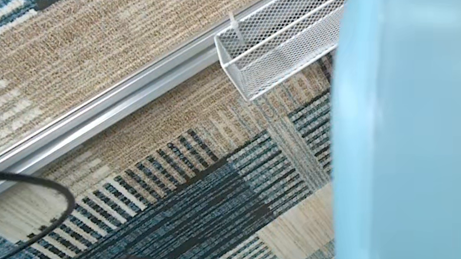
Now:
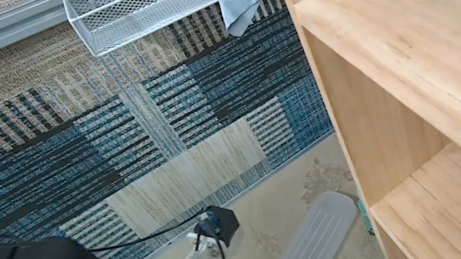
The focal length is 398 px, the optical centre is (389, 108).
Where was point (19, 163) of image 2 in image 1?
[182, 201]
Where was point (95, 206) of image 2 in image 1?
[247, 239]
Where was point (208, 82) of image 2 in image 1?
hidden
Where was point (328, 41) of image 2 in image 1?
out of view
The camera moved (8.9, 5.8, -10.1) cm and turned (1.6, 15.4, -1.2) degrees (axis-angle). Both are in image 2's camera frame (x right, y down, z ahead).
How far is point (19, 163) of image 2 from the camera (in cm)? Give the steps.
In image 1: (182, 201)
Lens distortion: small, but non-square pixels can throw off triangulation
Estimated depth: about 56.9 cm
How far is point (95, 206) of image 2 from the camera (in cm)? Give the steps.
In image 1: (247, 239)
Lens distortion: small, but non-square pixels can throw off triangulation
Estimated depth: about 65.7 cm
